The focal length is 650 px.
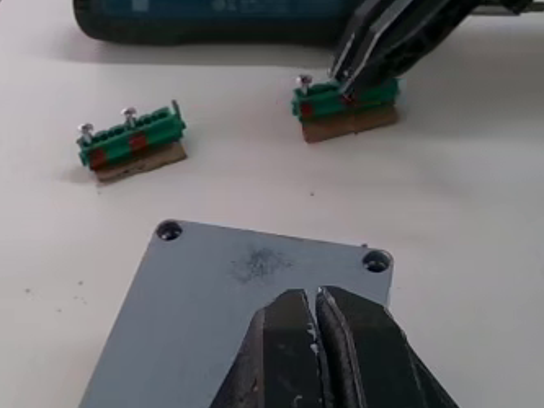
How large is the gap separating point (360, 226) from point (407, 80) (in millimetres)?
93

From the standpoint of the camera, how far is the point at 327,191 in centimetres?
27.6

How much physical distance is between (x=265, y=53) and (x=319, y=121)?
2.50 inches

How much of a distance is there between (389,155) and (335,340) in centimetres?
21.9

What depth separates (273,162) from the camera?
28.8 centimetres

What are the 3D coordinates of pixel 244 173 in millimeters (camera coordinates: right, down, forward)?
(-12, -13, 285)

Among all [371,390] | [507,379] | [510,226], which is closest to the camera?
[371,390]

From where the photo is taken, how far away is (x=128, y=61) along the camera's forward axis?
1.122 ft

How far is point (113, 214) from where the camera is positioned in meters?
0.275

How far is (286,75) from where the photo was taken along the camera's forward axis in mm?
326

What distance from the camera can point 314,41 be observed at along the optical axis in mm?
328

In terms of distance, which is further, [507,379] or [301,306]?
[507,379]

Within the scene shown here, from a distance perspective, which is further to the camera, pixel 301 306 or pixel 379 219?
pixel 379 219

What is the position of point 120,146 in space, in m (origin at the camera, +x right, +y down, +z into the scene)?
(-0.067, -0.025, 0.283)

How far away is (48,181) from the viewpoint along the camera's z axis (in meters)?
0.290

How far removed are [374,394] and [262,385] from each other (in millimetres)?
12

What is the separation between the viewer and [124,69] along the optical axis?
33.7 centimetres

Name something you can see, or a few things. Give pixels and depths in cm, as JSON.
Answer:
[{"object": "lid", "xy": [216, 345], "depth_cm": 16.5}]
